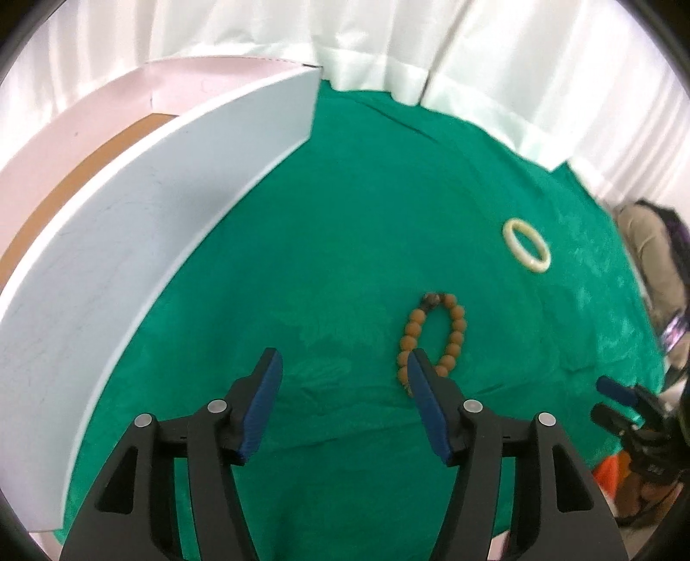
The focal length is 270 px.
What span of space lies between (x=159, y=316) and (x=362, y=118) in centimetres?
38.8

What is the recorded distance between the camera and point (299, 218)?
22.6cm

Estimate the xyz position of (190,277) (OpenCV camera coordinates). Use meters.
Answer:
(-0.115, -0.005, 0.176)

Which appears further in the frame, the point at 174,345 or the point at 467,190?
the point at 467,190

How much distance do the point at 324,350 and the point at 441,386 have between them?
98 millimetres

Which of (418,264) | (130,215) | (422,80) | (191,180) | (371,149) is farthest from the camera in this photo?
(422,80)

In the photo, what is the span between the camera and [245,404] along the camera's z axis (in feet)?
0.25

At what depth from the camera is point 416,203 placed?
272 mm

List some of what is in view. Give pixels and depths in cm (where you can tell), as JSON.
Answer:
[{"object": "brown wooden bead bracelet", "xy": [434, 337]}, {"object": "green cloth", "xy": [367, 242], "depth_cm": 22.7}, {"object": "pale jade bangle", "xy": [526, 245]}, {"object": "white open box", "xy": [142, 225], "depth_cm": 11.7}]

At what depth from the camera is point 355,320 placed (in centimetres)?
18.6

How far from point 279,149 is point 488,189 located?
0.971 ft

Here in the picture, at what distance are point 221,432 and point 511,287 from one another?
0.28 m

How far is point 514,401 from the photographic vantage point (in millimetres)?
171

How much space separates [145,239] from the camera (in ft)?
0.41

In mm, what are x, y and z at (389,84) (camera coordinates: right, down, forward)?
(96, -421, 437)

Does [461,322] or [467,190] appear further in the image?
[467,190]

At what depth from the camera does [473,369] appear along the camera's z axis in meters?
0.18

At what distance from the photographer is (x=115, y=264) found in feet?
0.35
